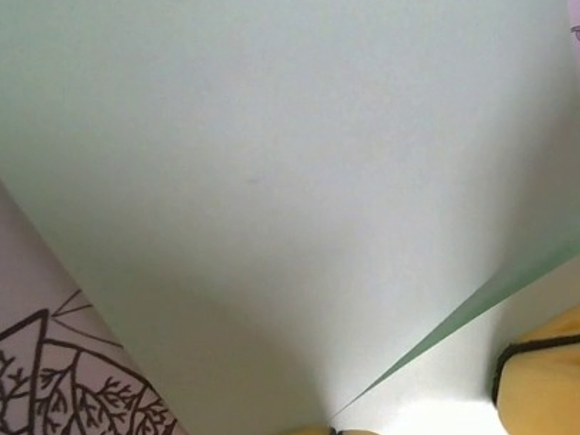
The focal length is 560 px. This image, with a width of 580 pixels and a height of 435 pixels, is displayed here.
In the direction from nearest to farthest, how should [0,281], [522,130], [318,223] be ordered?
[0,281] < [318,223] < [522,130]

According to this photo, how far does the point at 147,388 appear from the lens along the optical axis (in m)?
0.07

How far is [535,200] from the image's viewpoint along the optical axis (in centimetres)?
11.1

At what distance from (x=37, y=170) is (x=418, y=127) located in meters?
0.06

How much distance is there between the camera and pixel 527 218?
0.363 ft

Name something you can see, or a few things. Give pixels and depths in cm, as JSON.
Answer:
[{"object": "sheet", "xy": [248, 169], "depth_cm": 7.7}]

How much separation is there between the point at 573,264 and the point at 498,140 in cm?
4.2

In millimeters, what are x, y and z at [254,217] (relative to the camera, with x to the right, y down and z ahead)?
(-5, 0, 78)

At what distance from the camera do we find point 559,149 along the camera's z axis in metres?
0.11

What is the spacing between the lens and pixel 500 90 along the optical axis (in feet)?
0.33

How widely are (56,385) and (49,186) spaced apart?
24 mm

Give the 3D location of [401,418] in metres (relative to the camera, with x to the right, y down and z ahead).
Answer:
(0.021, 0.038, 0.101)

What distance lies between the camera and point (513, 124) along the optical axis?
10.3cm

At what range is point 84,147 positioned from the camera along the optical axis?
0.07 m

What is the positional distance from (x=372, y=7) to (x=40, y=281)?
0.06 m

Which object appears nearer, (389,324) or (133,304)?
(133,304)

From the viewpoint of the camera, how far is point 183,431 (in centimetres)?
7.8

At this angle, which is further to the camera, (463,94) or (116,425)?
(463,94)
